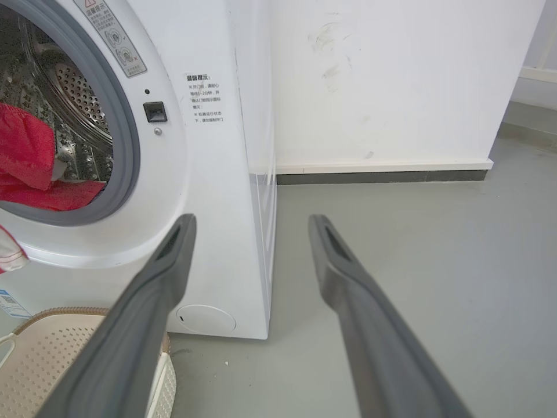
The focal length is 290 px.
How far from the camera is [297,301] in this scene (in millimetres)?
662

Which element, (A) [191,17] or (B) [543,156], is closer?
(A) [191,17]

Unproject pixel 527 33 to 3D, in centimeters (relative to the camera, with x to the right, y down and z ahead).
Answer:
(62.8, -44.2, 74.8)

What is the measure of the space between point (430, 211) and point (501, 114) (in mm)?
344

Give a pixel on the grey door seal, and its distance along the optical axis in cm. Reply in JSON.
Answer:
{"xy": [125, 151], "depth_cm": 32.8}

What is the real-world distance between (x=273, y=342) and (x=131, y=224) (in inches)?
14.62

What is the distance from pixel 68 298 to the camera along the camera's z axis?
51.2 centimetres

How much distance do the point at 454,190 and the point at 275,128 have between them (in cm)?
60.5

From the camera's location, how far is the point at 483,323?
61.0 centimetres

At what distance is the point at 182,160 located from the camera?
0.332 meters

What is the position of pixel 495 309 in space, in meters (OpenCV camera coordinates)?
(0.450, 0.210, 0.632)

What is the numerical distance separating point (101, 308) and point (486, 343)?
0.722 meters

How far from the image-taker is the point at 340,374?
0.537 meters

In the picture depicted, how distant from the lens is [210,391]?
51.5 centimetres

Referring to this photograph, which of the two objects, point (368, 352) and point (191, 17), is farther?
point (191, 17)

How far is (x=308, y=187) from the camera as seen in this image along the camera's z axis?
103.5 cm

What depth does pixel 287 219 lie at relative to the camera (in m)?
0.897

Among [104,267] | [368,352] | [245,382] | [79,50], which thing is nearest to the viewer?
[368,352]
